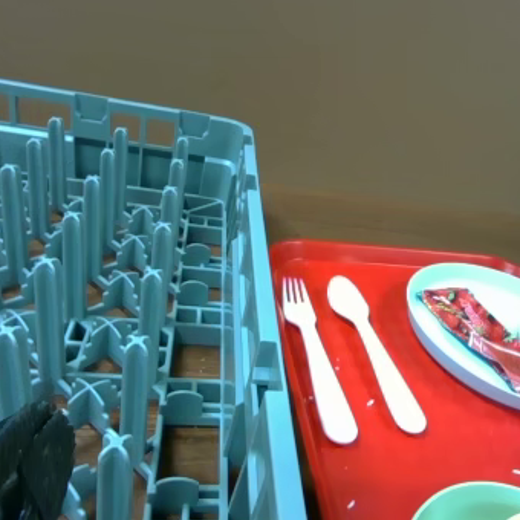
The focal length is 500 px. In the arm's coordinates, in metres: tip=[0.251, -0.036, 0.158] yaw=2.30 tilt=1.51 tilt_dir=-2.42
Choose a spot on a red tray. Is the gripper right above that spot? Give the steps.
Red tray: at (378, 474)
Going straight down, the gripper lands: below the image
Error right in the image ≈ 0.079 m
Error up in the image ≈ 0.120 m
Image right, in the arm's axes = (cos(yaw), sin(yaw)) = (cos(2.30), sin(2.30)) = (-0.666, 0.746)
Image up, in the arm's axes = (-sin(yaw), cos(yaw)) = (-0.746, -0.666)
Move = error right × image right + error up × image up = 0.079 × (-0.666, 0.746) + 0.120 × (-0.746, -0.666) = (-0.142, -0.021) m
New position = tip + move = (0.251, -0.036) + (-0.142, -0.021) = (0.109, -0.057) m
Length of the move = √((-0.142)² + (-0.021)²) = 0.144 m
Lined up (within 0.02 m)? 0.144 ≥ 0.02, so no
